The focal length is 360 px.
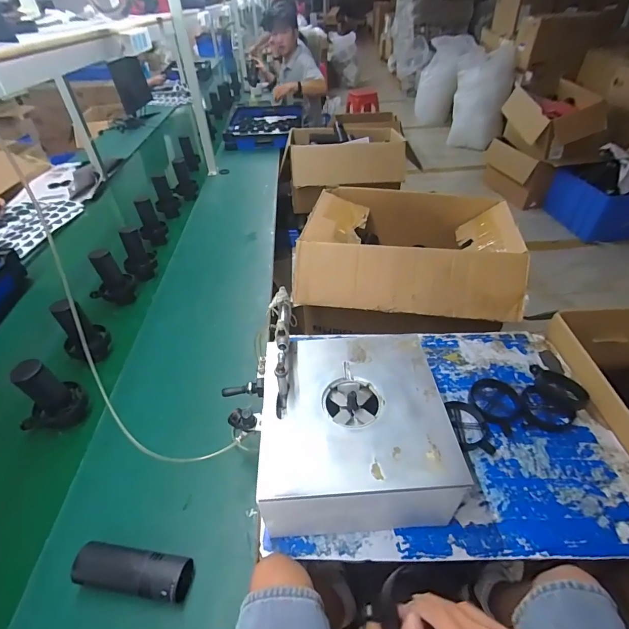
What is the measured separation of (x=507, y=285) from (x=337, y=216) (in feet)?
1.97

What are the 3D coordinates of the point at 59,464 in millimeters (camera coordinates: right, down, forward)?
(-513, 301, 724)

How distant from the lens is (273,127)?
233.0 cm

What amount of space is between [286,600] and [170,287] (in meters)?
0.89

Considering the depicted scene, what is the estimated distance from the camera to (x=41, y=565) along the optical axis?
55.7 centimetres

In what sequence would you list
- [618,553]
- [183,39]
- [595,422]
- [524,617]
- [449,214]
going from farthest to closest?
[183,39], [449,214], [595,422], [618,553], [524,617]

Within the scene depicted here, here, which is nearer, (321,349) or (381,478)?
(381,478)

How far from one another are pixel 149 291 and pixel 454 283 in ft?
2.96

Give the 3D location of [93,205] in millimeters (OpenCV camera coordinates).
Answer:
(-1023, -506, 1678)

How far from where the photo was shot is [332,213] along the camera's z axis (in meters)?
1.28

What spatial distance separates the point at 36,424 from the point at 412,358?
0.77 m

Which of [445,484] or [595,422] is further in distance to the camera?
[595,422]

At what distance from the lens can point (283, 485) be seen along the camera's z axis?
52.0 centimetres

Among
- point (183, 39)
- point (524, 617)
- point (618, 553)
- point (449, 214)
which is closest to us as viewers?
point (524, 617)

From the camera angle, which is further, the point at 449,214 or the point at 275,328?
the point at 449,214

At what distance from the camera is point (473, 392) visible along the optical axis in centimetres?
79.8

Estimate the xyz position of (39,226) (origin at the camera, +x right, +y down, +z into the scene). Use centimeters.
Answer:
(-108.2, -34.7, 142.2)

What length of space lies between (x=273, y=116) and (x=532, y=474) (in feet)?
8.48

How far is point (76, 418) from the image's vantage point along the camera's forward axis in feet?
2.50

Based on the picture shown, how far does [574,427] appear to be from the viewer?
73.0cm

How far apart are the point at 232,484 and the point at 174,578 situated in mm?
166

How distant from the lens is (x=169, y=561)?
20.73 inches

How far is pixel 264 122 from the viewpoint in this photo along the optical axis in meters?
2.40
